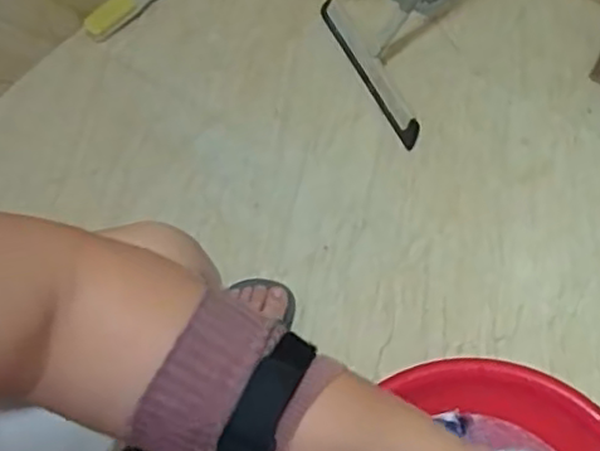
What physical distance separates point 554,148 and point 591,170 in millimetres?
64

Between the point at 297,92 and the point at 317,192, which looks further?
the point at 297,92

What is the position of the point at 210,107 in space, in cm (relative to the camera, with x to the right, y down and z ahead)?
(-14.0, -18.6, 112.1)

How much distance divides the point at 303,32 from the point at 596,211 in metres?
0.543

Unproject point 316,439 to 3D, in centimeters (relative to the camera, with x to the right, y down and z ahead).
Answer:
(0.8, 10.4, 34.6)

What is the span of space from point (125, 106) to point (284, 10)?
30.2 centimetres

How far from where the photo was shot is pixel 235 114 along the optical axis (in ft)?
3.644

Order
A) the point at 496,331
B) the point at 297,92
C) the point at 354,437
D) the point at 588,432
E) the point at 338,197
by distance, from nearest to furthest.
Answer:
1. the point at 354,437
2. the point at 588,432
3. the point at 496,331
4. the point at 338,197
5. the point at 297,92

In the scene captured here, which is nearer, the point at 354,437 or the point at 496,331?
the point at 354,437

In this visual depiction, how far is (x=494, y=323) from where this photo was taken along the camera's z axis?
882 millimetres

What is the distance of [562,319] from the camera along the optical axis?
88.1 centimetres

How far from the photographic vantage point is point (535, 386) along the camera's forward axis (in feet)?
2.328

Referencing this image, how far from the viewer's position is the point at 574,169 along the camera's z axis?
0.984 metres

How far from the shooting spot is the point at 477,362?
0.731 metres

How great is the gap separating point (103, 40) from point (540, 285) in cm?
78.7

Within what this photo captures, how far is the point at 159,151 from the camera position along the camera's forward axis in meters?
1.086

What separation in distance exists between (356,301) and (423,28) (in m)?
0.494

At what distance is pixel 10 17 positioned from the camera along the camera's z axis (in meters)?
1.104

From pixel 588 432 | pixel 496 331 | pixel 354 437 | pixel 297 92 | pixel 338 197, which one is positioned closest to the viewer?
pixel 354 437

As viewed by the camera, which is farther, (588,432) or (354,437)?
(588,432)

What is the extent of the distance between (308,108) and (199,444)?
0.791m

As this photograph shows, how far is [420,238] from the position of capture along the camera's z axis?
0.952m

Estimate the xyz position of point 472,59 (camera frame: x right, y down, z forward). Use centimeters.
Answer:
(27.8, -26.7, 110.5)
